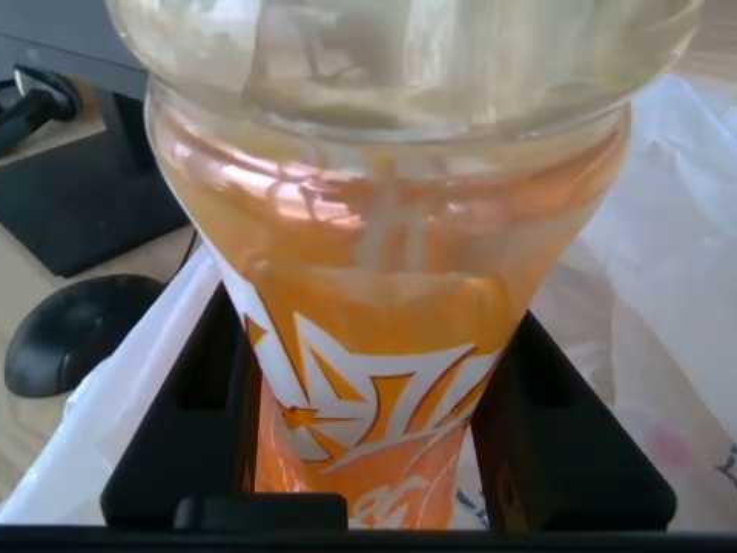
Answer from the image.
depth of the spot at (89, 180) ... 39.6 centimetres
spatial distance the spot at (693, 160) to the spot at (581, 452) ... 11.7 centimetres
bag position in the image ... (693, 307)
